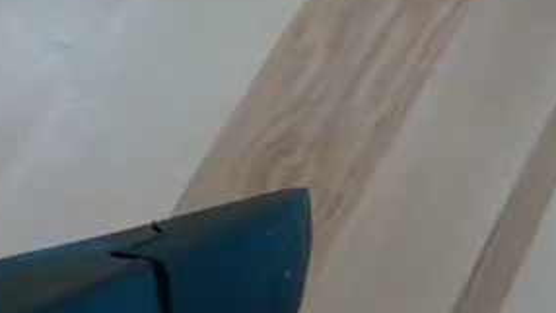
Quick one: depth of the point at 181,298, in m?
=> 0.072 m
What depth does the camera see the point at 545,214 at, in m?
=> 0.206 m
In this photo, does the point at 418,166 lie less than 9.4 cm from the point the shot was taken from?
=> nope
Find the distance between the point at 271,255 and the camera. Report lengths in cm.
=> 8.8 cm
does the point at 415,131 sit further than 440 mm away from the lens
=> nope
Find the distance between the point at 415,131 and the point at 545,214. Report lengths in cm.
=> 5.5 cm
